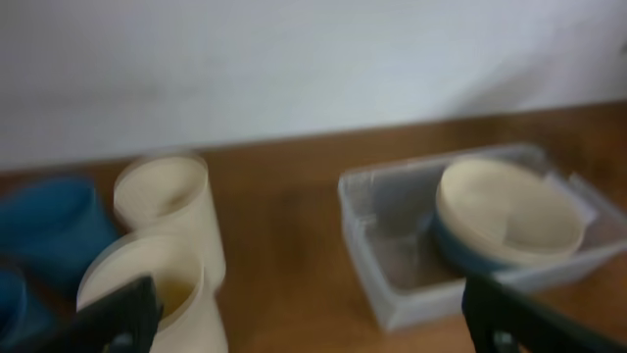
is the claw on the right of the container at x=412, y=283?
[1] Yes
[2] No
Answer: [2] No
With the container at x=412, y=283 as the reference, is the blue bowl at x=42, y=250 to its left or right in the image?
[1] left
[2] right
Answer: [1] left
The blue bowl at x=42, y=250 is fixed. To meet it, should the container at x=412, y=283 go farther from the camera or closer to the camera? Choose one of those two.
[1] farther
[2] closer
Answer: [2] closer
